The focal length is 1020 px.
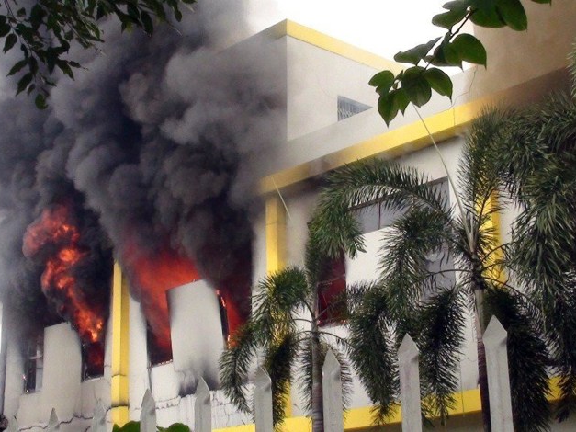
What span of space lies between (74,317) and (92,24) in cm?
1598

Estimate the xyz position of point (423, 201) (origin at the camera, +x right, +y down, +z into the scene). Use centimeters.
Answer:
(137, -14, 1041)

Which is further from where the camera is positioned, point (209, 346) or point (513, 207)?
point (209, 346)

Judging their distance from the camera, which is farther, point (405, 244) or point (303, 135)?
point (303, 135)

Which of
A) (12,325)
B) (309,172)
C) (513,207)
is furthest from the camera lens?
(12,325)

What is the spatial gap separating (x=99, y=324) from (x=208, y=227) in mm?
3966

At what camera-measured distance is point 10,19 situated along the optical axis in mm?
5316

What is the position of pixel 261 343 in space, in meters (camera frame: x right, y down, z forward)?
(-0.30, 1.45, 11.69)

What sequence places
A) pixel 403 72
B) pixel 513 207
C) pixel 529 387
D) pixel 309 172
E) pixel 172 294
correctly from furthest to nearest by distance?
pixel 172 294 → pixel 309 172 → pixel 513 207 → pixel 529 387 → pixel 403 72

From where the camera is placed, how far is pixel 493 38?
498 inches

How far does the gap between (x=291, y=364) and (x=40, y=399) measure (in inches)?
433

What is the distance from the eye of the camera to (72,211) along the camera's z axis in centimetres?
2249

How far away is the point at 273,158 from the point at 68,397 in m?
7.57

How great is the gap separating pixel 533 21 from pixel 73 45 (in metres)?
12.6

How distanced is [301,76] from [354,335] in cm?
812

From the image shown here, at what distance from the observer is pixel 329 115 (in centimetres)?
1744

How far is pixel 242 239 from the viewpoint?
1682 centimetres

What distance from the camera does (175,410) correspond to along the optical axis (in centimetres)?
1763

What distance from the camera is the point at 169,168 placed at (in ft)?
61.6

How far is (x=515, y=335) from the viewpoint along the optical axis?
30.6 feet

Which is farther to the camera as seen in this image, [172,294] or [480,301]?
[172,294]

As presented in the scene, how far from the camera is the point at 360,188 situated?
404 inches

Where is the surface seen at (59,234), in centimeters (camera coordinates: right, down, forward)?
(-498, 41, 2228)
